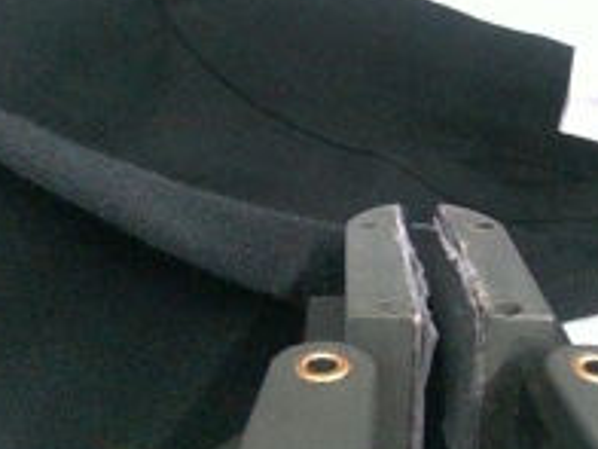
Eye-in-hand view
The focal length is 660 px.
What's the distance to the black cloth located at 19,221 from the camera position in cm?
20.7 centimeters

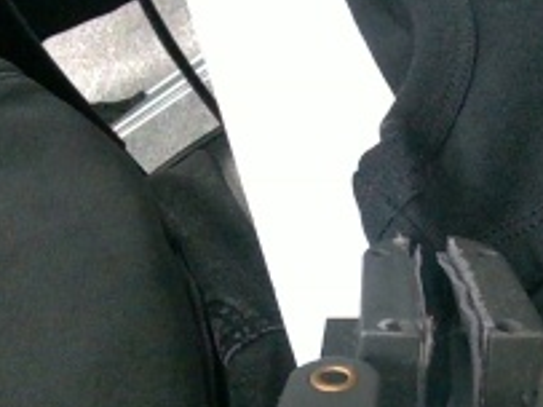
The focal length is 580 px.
What's the distance to the white table located at 298,121 from the camera position in cm?
18.7 centimeters

